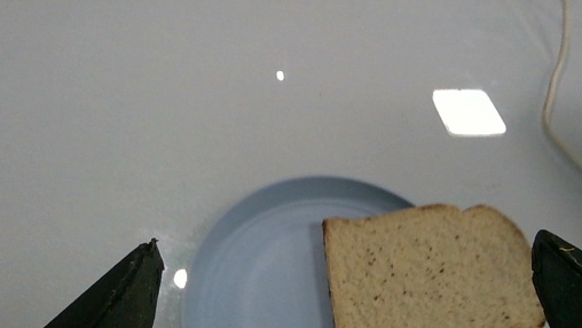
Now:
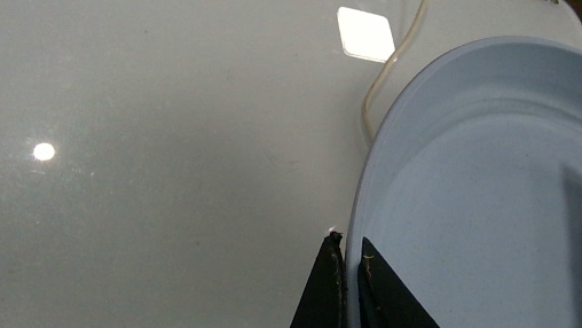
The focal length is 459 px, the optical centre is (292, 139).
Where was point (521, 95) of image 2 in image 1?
out of view
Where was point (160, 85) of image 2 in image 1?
[346, 134]
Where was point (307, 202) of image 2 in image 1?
[525, 219]
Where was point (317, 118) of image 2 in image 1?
[502, 141]
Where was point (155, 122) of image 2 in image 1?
[351, 165]
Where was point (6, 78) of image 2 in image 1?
[217, 147]
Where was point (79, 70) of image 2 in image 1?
[273, 132]
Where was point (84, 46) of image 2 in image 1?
[271, 113]
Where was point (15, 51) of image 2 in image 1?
[218, 125]
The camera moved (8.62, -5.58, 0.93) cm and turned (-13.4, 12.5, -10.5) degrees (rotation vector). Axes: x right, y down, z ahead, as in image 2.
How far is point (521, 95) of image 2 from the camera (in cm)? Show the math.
Same point in image 1: out of view, so can't triangulate
Depth by eye ≈ 16.1 cm
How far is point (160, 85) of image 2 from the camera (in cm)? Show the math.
Same point in image 1: (346, 134)
Lens distortion: small
Corrected for the turn = (346, 134) rotated by (13.4, -12.5, 10.5) degrees = (256, 26)
Disparity in x = 256 - 160 = 96 px
Pixels from centre = 256 - 292 = -36 px
Depth = (focal length · move right - pixels from centre · move ahead) / disparity = (459 · 8.62 - (-36) · 0.93) / 96 = (3956.58 - (-33.48)) / 96 = 3990.06 / 96 = 41.6 cm
